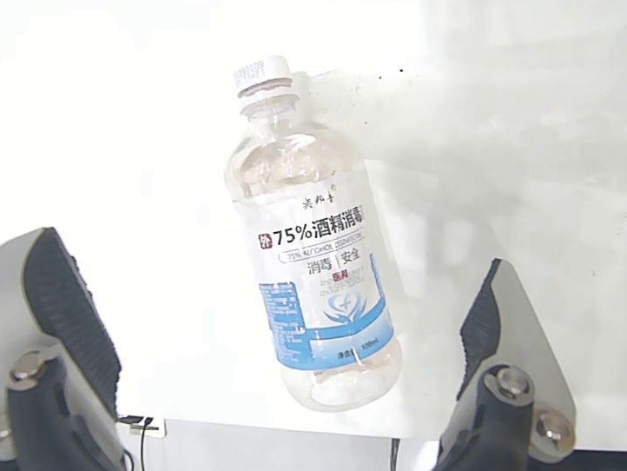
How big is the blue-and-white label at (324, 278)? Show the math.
True span: about 8.9 cm
Edges: (300, 186), (347, 364)
Span in pixels = sqrt((347 - 300)^2 + (364 - 186)^2) = 184 px
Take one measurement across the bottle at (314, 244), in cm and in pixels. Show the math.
True span: about 17.6 cm
Edges: (261, 59), (361, 404)
Span in pixels = sqrt((361 - 261)^2 + (404 - 59)^2) = 359 px
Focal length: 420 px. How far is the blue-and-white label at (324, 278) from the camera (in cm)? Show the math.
Depth = focal length * true span / span in pixels = 420 * 8.9 / 184 = 20.3 cm
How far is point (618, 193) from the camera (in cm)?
21.5
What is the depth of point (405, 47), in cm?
22.3
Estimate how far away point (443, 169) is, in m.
0.232
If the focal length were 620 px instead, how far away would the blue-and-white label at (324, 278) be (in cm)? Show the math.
Depth = focal length * true span / span in pixels = 620 * 8.9 / 184 = 30.0 cm
